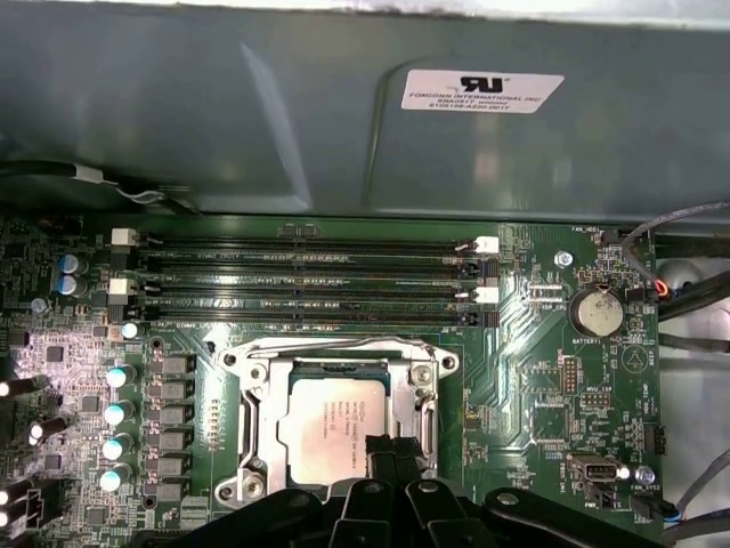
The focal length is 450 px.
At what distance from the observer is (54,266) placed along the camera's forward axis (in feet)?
0.636

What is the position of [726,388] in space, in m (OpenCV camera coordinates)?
(0.174, 0.053, 0.215)

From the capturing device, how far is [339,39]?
0.074 meters

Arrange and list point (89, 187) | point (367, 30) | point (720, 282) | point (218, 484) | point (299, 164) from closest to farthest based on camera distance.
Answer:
point (367, 30) → point (299, 164) → point (89, 187) → point (218, 484) → point (720, 282)

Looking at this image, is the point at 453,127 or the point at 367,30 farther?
the point at 453,127

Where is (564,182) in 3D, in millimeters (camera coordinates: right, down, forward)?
(67, -33, 151)

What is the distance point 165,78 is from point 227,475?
6.24 inches

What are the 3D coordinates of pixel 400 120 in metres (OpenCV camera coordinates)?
(0.009, -0.038, 0.106)

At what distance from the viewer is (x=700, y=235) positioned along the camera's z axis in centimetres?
22.0

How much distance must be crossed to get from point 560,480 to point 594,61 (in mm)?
177

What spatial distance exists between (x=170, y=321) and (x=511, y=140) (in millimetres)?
153

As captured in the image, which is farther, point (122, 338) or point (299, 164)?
point (122, 338)

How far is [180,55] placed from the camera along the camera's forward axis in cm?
8.3

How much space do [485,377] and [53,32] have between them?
182 millimetres

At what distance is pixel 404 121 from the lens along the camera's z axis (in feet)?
0.348

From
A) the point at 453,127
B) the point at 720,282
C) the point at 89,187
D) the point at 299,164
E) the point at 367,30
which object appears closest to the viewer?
the point at 367,30

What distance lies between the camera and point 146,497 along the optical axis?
18.8cm

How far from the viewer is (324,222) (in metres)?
0.199

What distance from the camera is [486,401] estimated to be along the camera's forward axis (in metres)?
0.196

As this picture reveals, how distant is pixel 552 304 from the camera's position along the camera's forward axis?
20.1 cm

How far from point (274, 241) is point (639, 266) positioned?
0.508 ft

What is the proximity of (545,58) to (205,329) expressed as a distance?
16.4cm

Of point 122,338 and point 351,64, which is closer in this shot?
point 351,64
